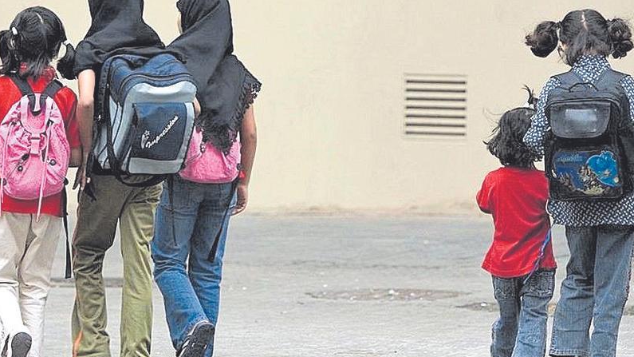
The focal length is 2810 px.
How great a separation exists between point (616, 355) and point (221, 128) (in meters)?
3.21

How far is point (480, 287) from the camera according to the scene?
22.4 meters

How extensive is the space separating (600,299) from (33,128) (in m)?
2.73

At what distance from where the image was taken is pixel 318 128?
31595 mm

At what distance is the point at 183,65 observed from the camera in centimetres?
1290

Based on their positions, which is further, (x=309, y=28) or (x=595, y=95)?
(x=309, y=28)

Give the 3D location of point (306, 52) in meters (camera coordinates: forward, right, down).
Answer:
(31.38, -0.12, -1.40)

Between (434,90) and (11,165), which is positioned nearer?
(11,165)

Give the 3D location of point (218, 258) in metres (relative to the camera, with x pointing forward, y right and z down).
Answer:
(14.18, -0.49, 0.40)

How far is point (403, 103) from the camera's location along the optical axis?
103 feet

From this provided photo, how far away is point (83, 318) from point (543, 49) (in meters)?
2.52

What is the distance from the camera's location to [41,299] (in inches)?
517

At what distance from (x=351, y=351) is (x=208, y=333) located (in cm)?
312

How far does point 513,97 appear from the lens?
31.2 meters

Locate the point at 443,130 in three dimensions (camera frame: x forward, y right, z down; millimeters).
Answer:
(31443, 1408, -535)

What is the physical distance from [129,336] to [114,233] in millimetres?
570

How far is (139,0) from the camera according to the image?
13054 mm

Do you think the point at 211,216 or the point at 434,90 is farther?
the point at 434,90

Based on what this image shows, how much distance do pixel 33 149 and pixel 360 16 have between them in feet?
61.6

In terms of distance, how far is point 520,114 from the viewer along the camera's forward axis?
45.5 ft

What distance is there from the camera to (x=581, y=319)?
1331 cm
